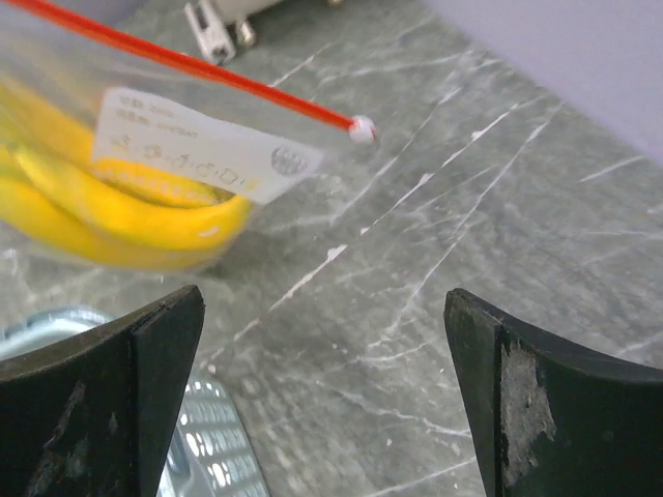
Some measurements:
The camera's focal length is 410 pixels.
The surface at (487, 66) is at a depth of 0.454 m.
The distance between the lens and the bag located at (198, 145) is 0.252 m.
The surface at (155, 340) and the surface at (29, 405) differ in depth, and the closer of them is the surface at (29, 405).
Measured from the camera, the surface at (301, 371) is 0.375 m away.
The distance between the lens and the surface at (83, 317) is 0.240 m.
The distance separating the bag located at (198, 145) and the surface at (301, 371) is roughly 0.223 m.
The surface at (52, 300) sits 0.450 m from the camera.
